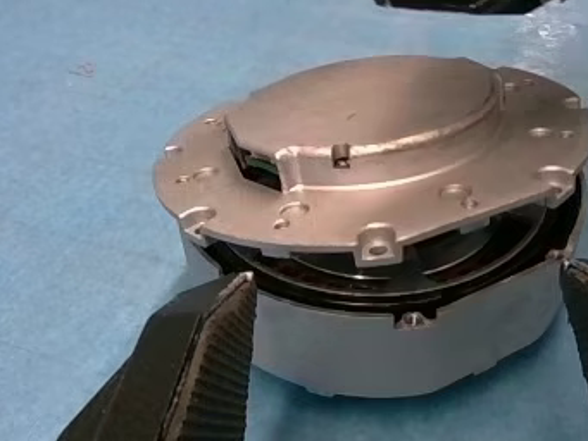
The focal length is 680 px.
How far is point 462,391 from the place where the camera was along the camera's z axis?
0.148m

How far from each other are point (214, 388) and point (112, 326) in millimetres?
94

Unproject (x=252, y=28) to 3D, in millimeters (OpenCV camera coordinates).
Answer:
(-17, -83, 293)

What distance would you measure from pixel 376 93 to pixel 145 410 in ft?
0.331

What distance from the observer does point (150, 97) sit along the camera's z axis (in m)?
0.251

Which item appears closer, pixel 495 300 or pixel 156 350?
pixel 156 350

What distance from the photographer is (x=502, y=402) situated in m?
0.146

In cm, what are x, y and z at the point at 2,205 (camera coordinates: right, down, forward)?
(-8.5, -0.4, 20.6)

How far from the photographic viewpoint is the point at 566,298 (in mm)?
107

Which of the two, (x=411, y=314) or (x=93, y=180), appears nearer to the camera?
(x=411, y=314)

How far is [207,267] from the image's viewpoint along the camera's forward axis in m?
0.142

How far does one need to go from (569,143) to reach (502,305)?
0.036 m

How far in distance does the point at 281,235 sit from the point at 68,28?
0.705 feet

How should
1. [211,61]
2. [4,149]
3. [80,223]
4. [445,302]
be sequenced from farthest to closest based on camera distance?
[211,61], [4,149], [80,223], [445,302]

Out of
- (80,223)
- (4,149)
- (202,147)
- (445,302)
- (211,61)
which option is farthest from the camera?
(211,61)

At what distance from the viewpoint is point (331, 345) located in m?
0.131

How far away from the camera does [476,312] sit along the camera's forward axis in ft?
0.415

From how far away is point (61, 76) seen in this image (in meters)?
0.265

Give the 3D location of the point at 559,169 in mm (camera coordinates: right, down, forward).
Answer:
(51, -9, 125)

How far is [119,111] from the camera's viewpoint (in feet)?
0.800

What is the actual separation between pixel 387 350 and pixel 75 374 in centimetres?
7.4

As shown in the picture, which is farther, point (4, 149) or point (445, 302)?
point (4, 149)

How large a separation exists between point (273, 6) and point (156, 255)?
0.551 feet
